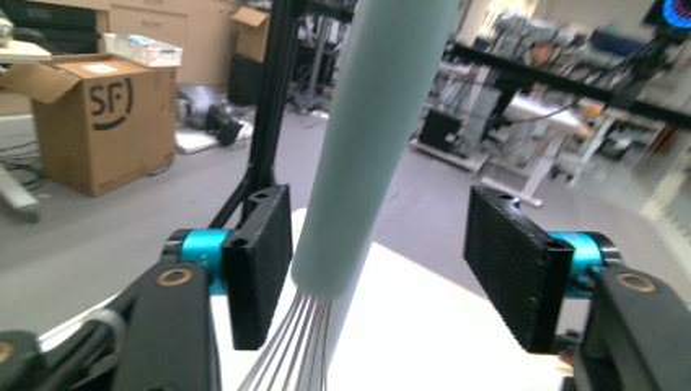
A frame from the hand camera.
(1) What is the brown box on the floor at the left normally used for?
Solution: It is normally used for packing and shipping goods.
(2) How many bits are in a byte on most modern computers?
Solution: Eight bits
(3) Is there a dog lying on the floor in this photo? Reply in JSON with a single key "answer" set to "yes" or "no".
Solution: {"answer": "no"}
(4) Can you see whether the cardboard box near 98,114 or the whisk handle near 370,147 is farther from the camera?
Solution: the cardboard box
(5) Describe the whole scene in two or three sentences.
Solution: A pale green handle with thin metal wires coming out of its lower end stands between two black gripper fingers, above a bright white surface. Behind it is a room with a grey floor, cardboard boxes and cabinets on the left, and cluttered desks and equipment on the right.
